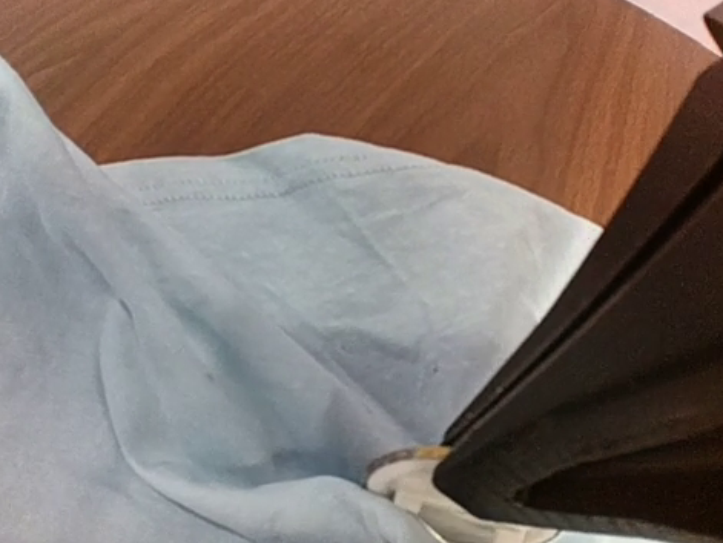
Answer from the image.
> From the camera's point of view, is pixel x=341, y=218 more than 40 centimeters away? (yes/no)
no
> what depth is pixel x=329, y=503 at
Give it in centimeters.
10.7
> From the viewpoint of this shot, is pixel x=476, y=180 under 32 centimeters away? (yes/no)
yes
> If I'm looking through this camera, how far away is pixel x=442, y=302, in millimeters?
159
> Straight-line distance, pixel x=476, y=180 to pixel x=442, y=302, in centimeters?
5.3
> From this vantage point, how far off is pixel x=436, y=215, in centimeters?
17.4
